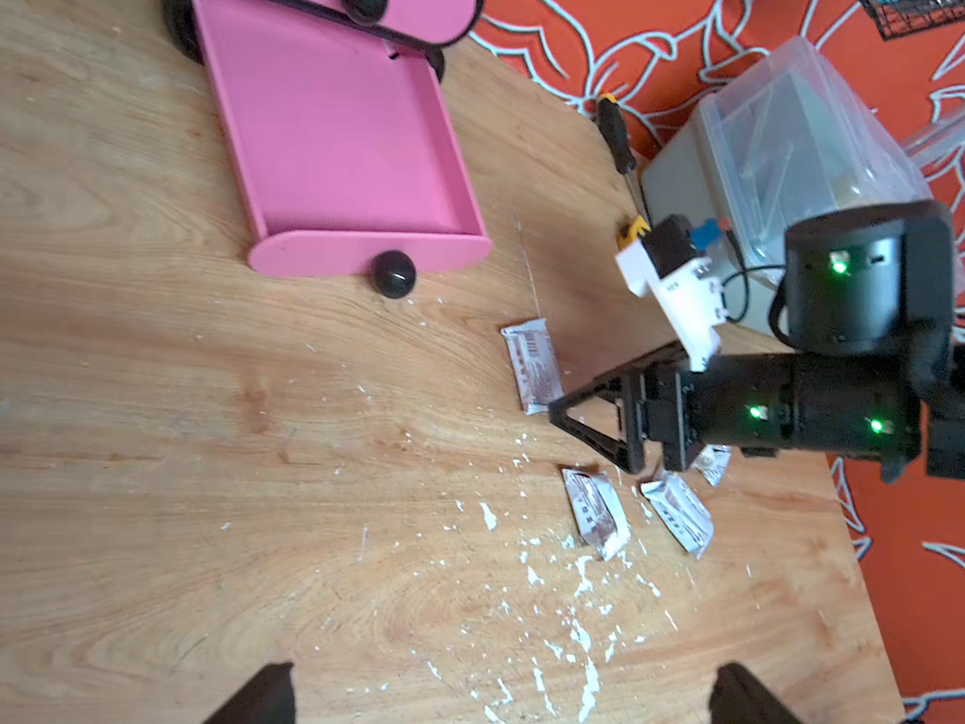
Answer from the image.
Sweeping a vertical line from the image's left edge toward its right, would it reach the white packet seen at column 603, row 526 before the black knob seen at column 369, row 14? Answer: no
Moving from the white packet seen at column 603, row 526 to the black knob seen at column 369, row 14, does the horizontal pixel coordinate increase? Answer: no
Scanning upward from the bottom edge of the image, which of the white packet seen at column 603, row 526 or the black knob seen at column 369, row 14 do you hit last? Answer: the black knob
